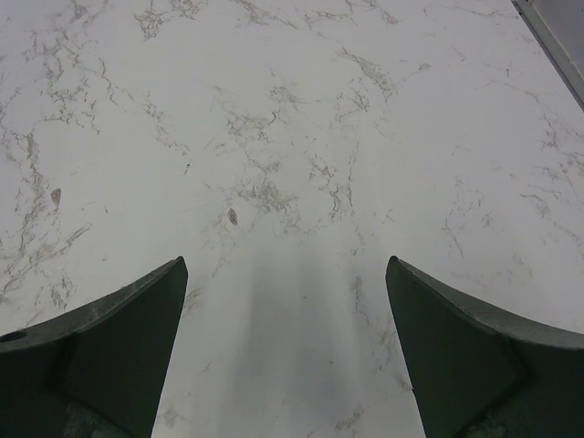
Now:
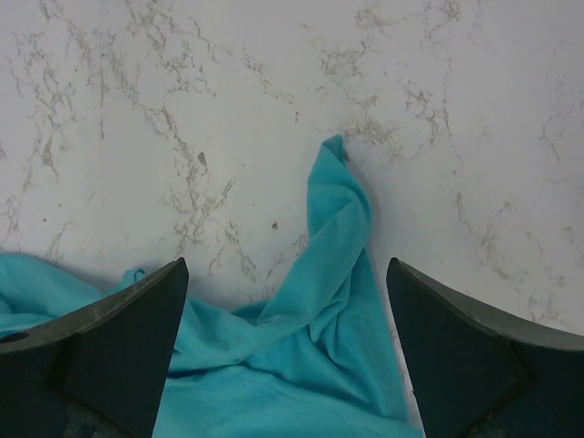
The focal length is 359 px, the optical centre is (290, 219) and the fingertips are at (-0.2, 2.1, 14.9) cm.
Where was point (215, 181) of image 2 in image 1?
[63, 224]
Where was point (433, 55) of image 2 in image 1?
[342, 135]
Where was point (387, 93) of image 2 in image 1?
[291, 161]
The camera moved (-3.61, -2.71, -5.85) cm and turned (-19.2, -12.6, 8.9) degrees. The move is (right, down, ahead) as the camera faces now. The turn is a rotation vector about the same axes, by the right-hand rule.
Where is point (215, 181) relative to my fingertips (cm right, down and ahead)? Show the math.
In image 1: (63, 224)
Lens distortion: small
Without the rotation = (63, 224) rotated by (19.2, 12.6, -8.9) degrees = (150, 133)
Shift in x = 150 − 215 = -65 px
Pixels from centre = 150 − 290 = -140 px
Depth = (focal length × move right − pixels from centre × move ahead) / shift = (359 × (-3.61) − (-140) × (-5.85)) / (-65) = (-1295.99 − 819) / (-65) = -2114.99 / (-65) = 32.5 cm
Right of the camera = (x − centre x) × depth / focal length = (215 − 290) × 32.5 / 359 = -6.8 cm
Down from the camera = (y − centre y) × depth / focal length = (181 − 219) × 32.5 / 359 = -3.4 cm
From the fingertips = (right, down, depth) − fingertips = (-6.8, -3.4, 32.5) − (-0.2, 2.1, 14.9) = (-6.6, -5.5, 17.6) cm
Is that point where the fingertips would close? no
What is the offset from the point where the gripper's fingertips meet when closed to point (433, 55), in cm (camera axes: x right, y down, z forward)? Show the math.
In image 1: (342, 135)
Lens distortion: small
Without the rotation = (342, 135) rotated by (19.2, 12.6, -8.9) degrees = (415, -35)
Shift in y = -35 − 55 = -90 px
Pixels from centre = -35 − 219 = -254 px
Depth = (focal length × move down − pixels from centre × move ahead) / shift = (359 × (-2.71) − (-254) × (-5.85)) / (-90) = (-972.89 − 1485.9) / (-90) = -2458.79 / (-90) = 27.3 cm
Right of the camera ≈ 11.1 cm
Down from the camera ≈ -12.7 cm
From the fingertips = (right, down, depth) − fingertips = (11.1, -12.7, 27.3) − (-0.2, 2.1, 14.9) = (11.3, -14.8, 12.4) cm
Is that point where the fingertips would close? no
